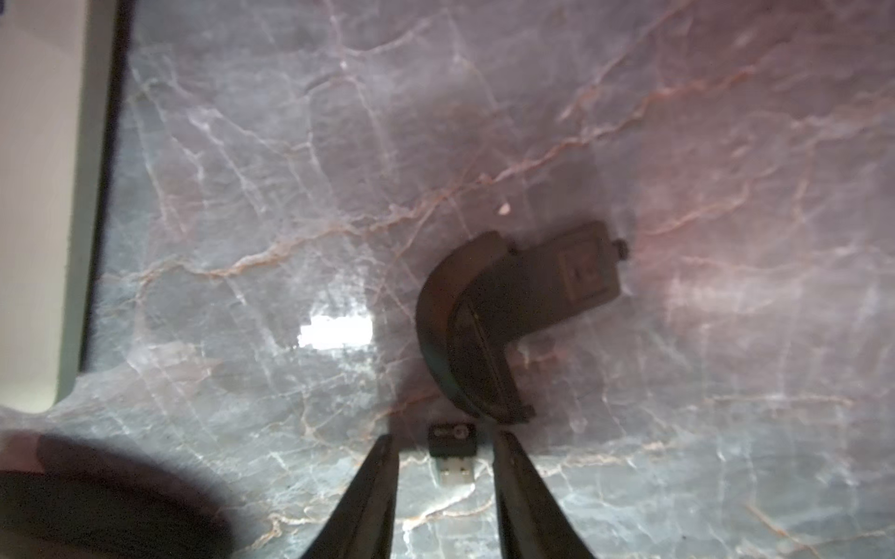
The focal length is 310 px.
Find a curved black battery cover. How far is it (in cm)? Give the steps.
Pixel: (495, 294)
Opposite edges: (447, 394), (558, 236)
Size in pixels = √((558 − 447)² + (394 − 236)²) = 193 px
True size ≈ 4.9 cm
Depth = focal length × true size ÷ size in pixels = 310 × 4.9 ÷ 193 = 7.9 cm
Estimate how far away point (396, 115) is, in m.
0.070
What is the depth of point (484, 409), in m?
0.085
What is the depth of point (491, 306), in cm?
7.7
